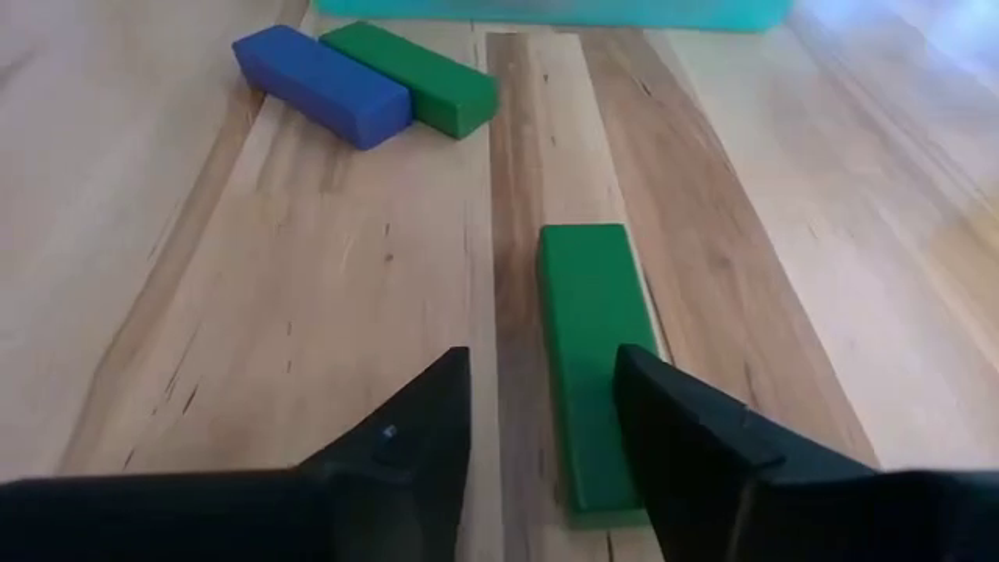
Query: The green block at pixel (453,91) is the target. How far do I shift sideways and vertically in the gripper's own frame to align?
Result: left: 1.0in / up: 2.2in
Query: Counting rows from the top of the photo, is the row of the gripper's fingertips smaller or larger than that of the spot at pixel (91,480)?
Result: smaller
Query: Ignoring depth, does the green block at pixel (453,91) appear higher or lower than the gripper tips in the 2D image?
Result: higher
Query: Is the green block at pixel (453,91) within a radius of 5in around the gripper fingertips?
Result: yes
